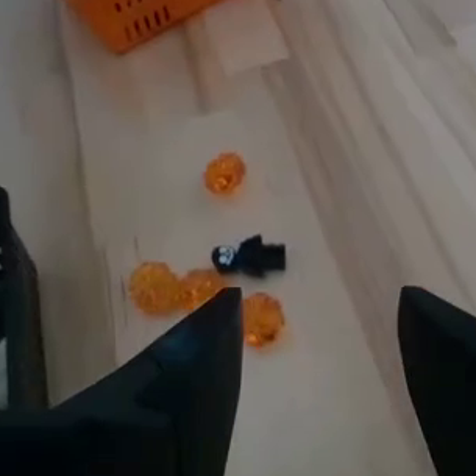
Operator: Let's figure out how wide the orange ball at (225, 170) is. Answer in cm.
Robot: 2.1
